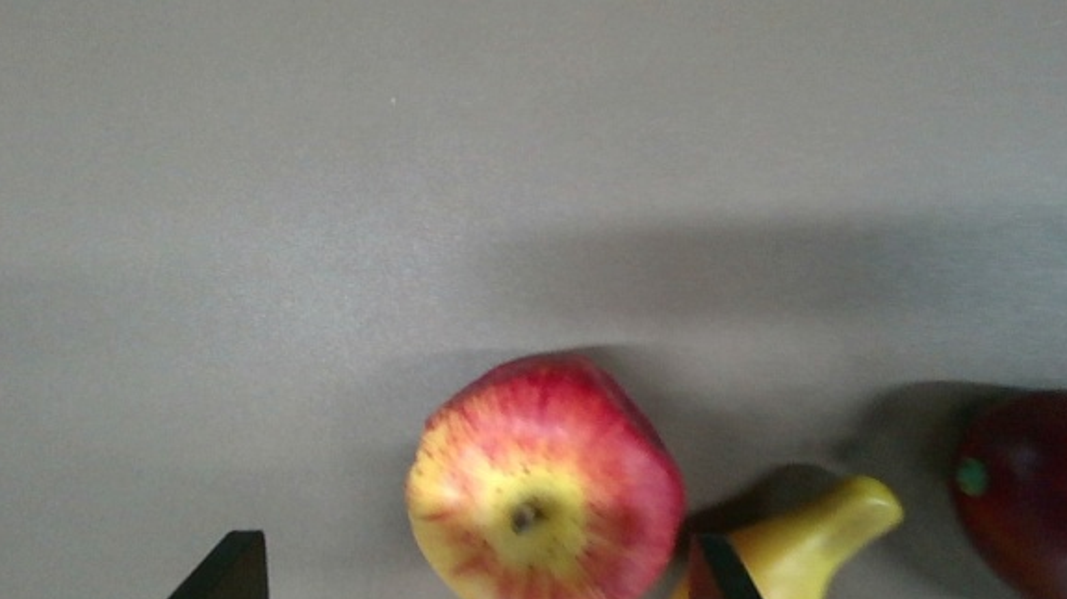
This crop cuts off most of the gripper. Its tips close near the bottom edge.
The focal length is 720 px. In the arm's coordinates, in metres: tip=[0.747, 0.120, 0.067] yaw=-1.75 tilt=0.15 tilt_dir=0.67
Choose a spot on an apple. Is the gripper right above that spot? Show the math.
Apple: at (544, 488)
Where the gripper would land: (480, 571)
Error right in the picture ≈ 0.015 m
Error up in the picture ≈ 0.019 m
Picture right, in the arm's axes = (cos(yaw), sin(yaw)) = (cos(-1.75), sin(-1.75)) = (-0.178, -0.984)
Picture up, in the arm's axes = (-sin(yaw), cos(yaw)) = (0.984, -0.178)
Move = error right · picture right + error up · picture up = 0.015 · (-0.178, -0.984) + 0.019 · (0.984, -0.178) = (0.016, -0.018) m
Target = tip + move = (0.747, 0.120) + (0.016, -0.018) = (0.763, 0.102) m
Distance to move = √(0.016² + (-0.018)²) = 0.024 m
Lined up (within 0.02 m)? 0.024 ≥ 0.02, so no
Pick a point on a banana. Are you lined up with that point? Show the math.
Banana: at (791, 553)
Where the gripper would land: (480, 571)
Error right in the picture ≈ 0.079 m
Error up in the picture ≈ -0.007 m (measured parallel to the ground, though from here the point appears above the landing spot)
Picture right, in the arm's axes = (cos(yaw), sin(yaw)) = (cos(-1.75), sin(-1.75)) = (-0.178, -0.984)
Picture up, in the arm's axes = (-sin(yaw), cos(yaw)) = (0.984, -0.178)
Move = error right · picture right + error up · picture up = 0.079 · (-0.178, -0.984) + (-0.007) · (0.984, -0.178) = (-0.021, -0.076) m
Target = tip + move = (0.747, 0.120) + (-0.021, -0.076) = (0.726, 0.044) m
Distance to move = √((-0.021)² + (-0.076)²) = 0.079 m
Lined up (within 0.02 m)? 0.079 ≥ 0.02, so no
